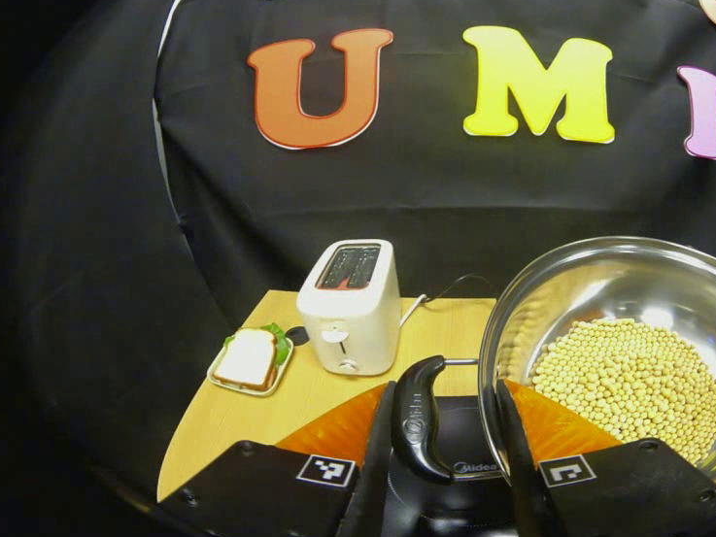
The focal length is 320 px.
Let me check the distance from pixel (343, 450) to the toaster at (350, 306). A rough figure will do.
~273 millimeters

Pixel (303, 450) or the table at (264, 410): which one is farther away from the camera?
the table at (264, 410)

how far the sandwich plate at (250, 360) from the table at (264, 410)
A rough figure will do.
~90 millimeters

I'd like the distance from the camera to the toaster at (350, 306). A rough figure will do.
~361 millimeters

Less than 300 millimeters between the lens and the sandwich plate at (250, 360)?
no

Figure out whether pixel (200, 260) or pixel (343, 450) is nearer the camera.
pixel (343, 450)

